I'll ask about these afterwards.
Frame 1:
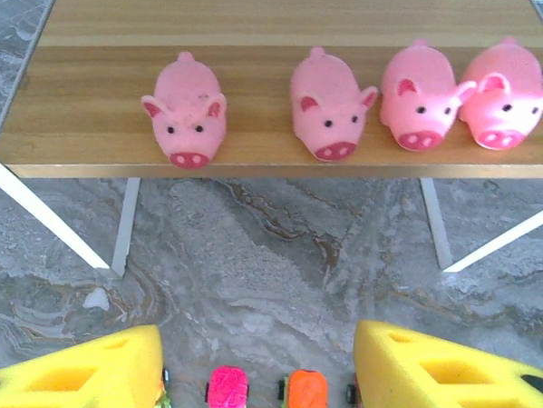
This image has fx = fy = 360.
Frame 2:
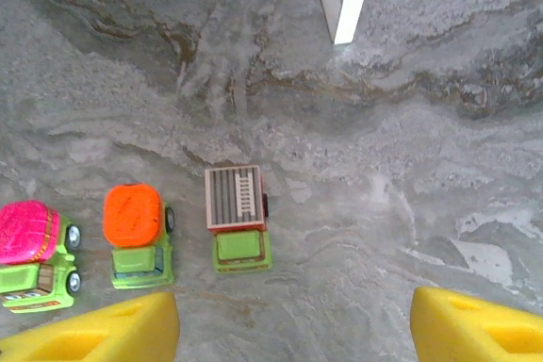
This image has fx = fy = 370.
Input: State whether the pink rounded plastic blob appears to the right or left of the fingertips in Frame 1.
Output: right
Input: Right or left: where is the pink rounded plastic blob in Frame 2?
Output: left
